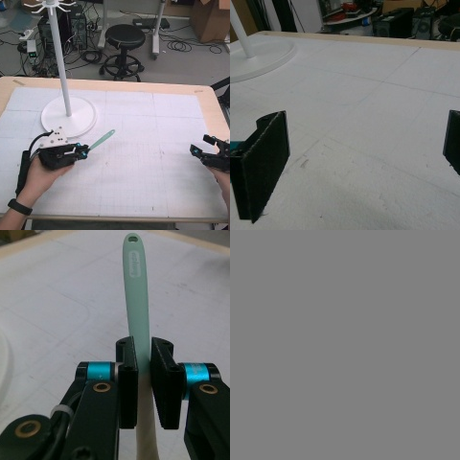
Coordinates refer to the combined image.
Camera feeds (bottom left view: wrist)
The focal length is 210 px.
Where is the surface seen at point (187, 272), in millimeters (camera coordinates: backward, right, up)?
(-371, 131, 131)

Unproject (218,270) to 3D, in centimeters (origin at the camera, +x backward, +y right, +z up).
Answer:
(-38.4, 19.7, 14.1)

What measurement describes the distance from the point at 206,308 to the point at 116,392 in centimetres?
27.4

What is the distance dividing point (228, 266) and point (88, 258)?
0.897 feet

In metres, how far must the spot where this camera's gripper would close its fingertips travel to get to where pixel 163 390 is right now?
0.04

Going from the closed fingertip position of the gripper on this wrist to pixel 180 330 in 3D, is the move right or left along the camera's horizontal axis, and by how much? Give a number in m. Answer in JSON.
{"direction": "right", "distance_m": 0.069}

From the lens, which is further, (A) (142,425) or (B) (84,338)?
(B) (84,338)

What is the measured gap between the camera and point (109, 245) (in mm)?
435

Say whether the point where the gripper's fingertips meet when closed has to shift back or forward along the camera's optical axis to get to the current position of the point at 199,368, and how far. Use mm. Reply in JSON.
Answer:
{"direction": "back", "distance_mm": 34}

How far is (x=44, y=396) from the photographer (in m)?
0.19

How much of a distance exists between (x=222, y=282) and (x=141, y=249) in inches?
11.05

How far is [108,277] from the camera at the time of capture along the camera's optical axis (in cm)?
34.3

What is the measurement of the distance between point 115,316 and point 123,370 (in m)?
0.20

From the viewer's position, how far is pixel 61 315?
0.27 m

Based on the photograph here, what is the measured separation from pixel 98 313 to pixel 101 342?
5.3 cm

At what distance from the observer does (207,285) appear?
344 mm

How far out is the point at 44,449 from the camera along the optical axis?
5.2 centimetres

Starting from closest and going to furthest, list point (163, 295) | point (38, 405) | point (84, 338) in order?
point (38, 405)
point (84, 338)
point (163, 295)

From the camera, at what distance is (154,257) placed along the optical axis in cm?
40.8

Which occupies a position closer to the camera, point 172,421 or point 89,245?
point 172,421

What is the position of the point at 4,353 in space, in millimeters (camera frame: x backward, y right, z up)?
(-211, -110, -8)

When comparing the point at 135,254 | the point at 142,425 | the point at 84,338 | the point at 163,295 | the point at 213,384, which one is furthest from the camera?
the point at 163,295

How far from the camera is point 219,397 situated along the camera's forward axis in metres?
0.06

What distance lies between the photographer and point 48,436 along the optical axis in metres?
0.05

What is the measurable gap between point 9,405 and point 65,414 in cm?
14.4

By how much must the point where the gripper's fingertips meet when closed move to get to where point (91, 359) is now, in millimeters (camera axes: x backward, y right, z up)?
(-111, -39, -8)
